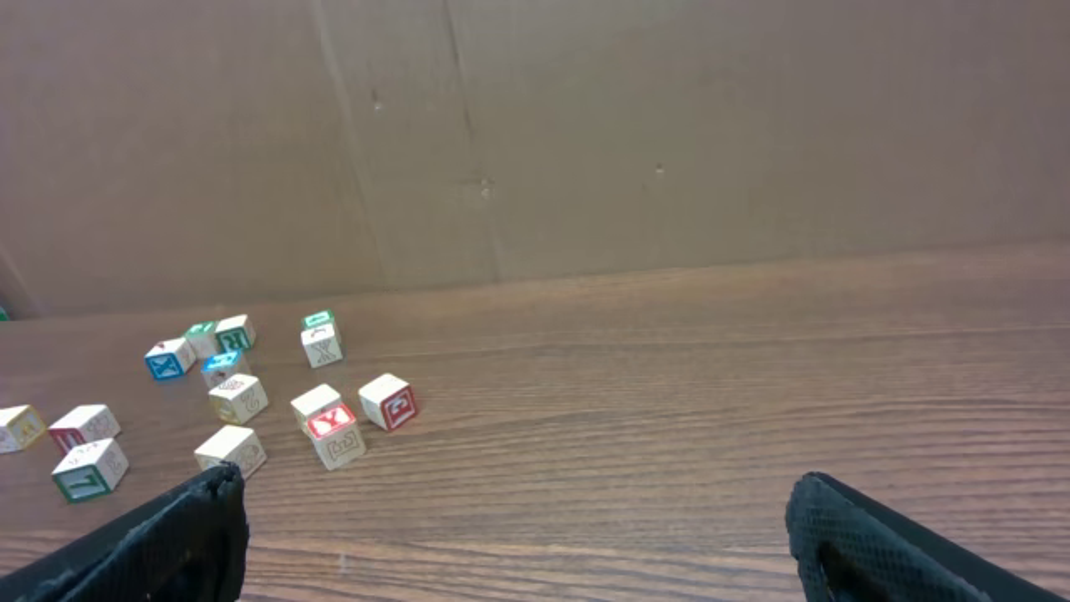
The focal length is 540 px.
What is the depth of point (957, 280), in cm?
49.1
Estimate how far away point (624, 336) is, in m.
0.494
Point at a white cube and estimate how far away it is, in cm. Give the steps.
Position in the image: (231, 445)
Endpoints: (212, 434), (251, 473)
Apparent size = sqrt((251 - 212)^2 + (473 - 434)^2) = 55 px
Actual size ≈ 4.1 cm
Depth = focal length * actual size / apparent size = 540 * 4.1 / 55 = 40.3 cm
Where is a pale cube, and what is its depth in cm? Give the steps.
Position in the image: (388, 400)
Endpoints: (376, 380), (402, 423)
Apparent size = sqrt((402 - 376)^2 + (423 - 380)^2) = 50 px
Actual size ≈ 3.9 cm
Depth = focal length * actual size / apparent size = 540 * 3.9 / 50 = 42.1 cm
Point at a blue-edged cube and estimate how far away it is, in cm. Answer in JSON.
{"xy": [169, 358], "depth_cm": 55.2}
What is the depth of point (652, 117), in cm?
54.6
